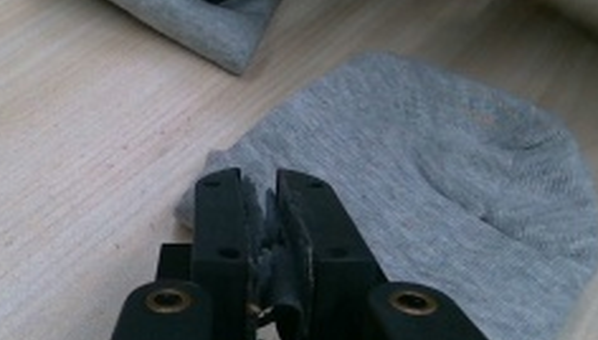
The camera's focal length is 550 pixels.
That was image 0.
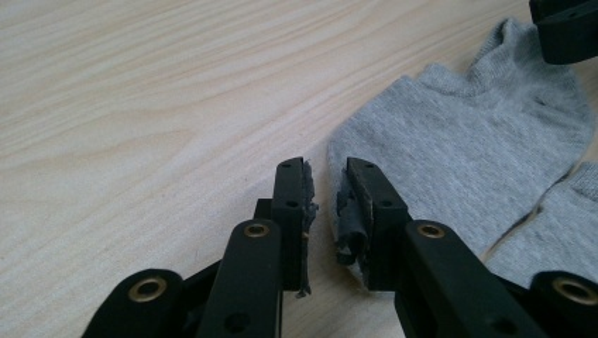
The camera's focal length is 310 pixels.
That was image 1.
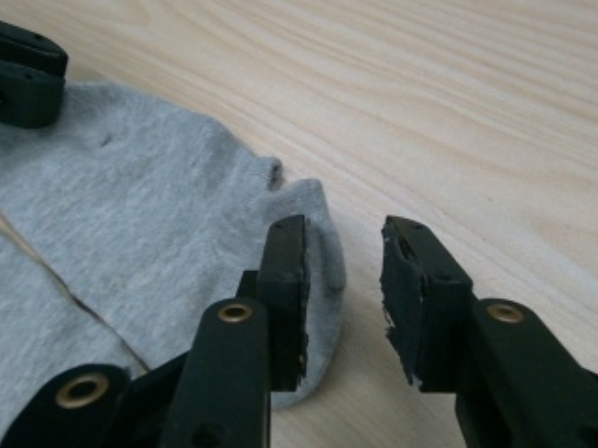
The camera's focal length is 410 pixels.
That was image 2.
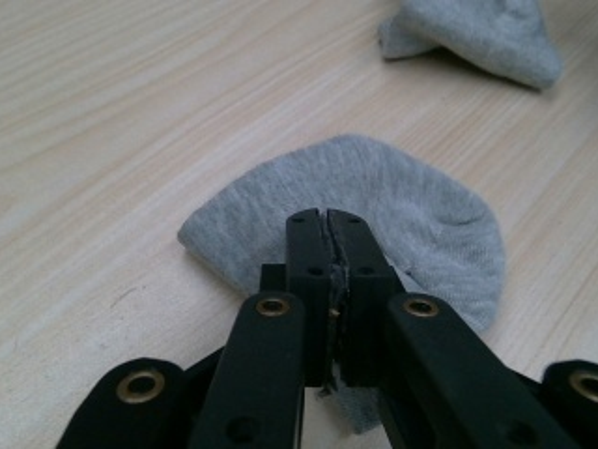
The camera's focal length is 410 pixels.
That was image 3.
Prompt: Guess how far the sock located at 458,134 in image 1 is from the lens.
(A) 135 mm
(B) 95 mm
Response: A

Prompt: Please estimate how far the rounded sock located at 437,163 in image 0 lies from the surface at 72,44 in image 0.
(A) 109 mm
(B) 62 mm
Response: A

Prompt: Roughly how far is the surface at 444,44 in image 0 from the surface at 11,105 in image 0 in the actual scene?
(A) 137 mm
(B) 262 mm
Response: A

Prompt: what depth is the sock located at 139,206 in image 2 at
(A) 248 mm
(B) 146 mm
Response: B

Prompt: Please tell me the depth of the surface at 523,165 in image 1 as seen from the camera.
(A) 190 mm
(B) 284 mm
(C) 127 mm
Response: C

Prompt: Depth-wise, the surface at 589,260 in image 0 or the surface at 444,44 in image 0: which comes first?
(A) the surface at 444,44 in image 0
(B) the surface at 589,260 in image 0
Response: B

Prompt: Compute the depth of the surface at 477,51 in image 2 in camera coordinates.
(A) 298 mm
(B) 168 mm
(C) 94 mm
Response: B

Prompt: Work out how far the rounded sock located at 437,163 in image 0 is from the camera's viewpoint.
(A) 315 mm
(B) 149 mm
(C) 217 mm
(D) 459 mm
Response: B

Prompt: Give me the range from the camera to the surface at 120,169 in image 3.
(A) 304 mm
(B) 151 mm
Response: B

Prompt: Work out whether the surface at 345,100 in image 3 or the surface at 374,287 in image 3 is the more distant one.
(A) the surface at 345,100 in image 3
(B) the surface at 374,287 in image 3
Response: A

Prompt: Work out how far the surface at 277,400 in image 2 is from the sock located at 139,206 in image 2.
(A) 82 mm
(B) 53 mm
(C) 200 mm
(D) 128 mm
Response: A

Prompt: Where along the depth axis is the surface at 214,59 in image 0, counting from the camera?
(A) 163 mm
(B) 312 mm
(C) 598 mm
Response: A

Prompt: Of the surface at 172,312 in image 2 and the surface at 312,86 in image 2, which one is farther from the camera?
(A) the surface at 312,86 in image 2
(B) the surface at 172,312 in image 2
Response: A

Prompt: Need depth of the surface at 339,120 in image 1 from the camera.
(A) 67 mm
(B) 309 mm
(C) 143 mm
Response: C

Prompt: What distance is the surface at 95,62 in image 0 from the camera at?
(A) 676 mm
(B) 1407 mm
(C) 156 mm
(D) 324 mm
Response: C

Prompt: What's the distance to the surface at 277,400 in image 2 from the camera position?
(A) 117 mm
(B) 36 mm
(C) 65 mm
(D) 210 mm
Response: A

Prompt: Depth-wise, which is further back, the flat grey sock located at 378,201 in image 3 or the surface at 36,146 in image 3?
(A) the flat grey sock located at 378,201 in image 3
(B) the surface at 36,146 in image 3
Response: B

